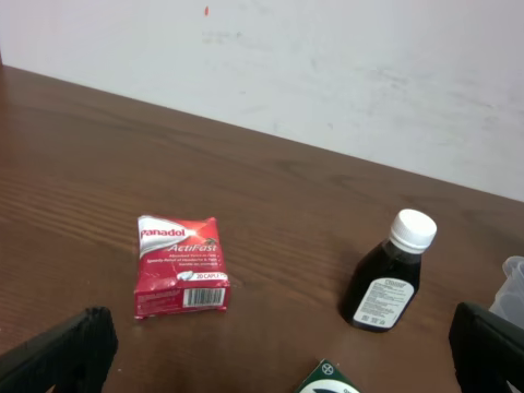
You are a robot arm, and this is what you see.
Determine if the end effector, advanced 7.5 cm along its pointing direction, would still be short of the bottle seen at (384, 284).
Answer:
yes
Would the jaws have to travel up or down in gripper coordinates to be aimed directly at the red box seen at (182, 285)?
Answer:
For pointing at the red box seen at (182, 285), the required vertical shift in gripper coordinates is down.
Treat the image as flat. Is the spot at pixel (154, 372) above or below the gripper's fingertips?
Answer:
The spot at pixel (154, 372) appears below the gripper's fingertips in the image.
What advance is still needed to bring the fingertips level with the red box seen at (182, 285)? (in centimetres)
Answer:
About 13.8 cm, forward only.
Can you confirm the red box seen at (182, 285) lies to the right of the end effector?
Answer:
no
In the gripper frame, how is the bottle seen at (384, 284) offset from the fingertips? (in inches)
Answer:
In the end effector's own frame, reaching the bottle seen at (384, 284) takes a move of 3.4 in to the right, 4.4 in down and 5.8 in forward.
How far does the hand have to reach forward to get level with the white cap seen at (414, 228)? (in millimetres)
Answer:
About 148 mm, forward only.
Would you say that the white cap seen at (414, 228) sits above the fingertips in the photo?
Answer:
Yes.
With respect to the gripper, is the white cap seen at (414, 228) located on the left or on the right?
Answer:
That's right.
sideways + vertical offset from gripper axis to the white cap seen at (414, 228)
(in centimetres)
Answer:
Move the gripper 10.1 cm to the right and 6.0 cm down.
